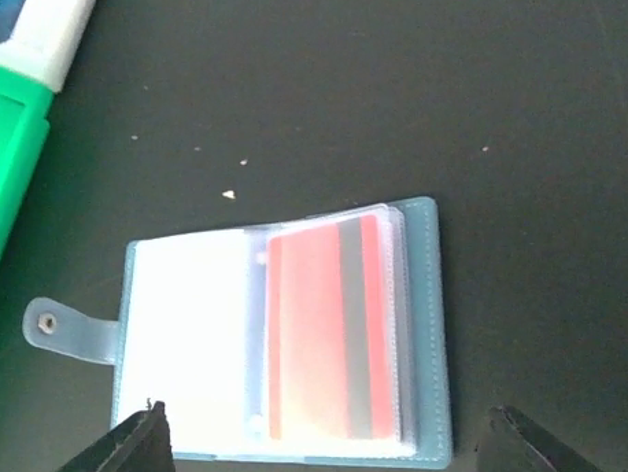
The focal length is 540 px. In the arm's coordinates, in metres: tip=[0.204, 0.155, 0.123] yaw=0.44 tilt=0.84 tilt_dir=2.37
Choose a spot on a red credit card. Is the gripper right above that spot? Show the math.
Red credit card: at (332, 332)
Where the gripper would land: (436, 433)
Error right in the picture ≈ -0.037 m
Error up in the picture ≈ 0.038 m
Picture right, in the arm's axes = (cos(yaw), sin(yaw)) = (cos(0.44), sin(0.44)) = (0.905, 0.426)
Picture up, in the arm's axes = (-sin(yaw), cos(yaw)) = (-0.426, 0.905)
Move = error right × picture right + error up × picture up = -0.037 × (0.905, 0.426) + 0.038 × (-0.426, 0.905) = (-0.050, 0.019) m
Target = tip + move = (0.204, 0.155) + (-0.050, 0.019) = (0.154, 0.174) m
Distance to move = √((-0.050)² + 0.019²) = 0.053 m
Lined up (within 0.02 m)? 0.053 ≥ 0.02, so no
